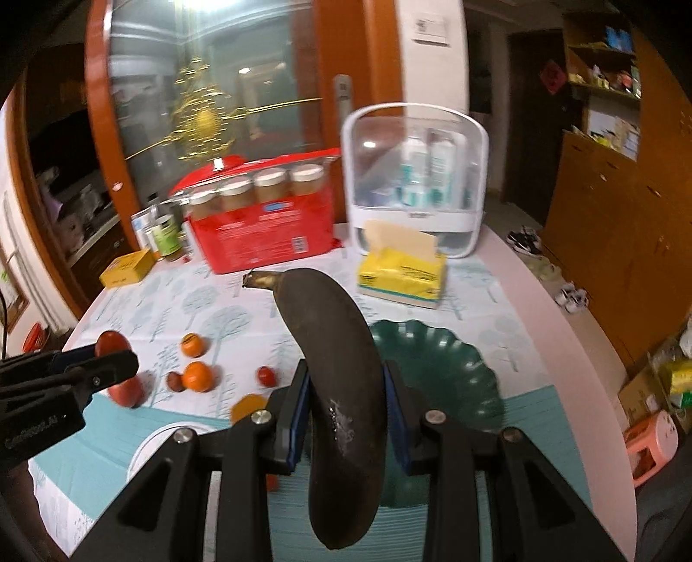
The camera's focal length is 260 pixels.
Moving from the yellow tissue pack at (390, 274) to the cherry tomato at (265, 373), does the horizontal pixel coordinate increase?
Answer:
No
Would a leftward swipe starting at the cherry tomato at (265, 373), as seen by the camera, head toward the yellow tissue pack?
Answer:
No
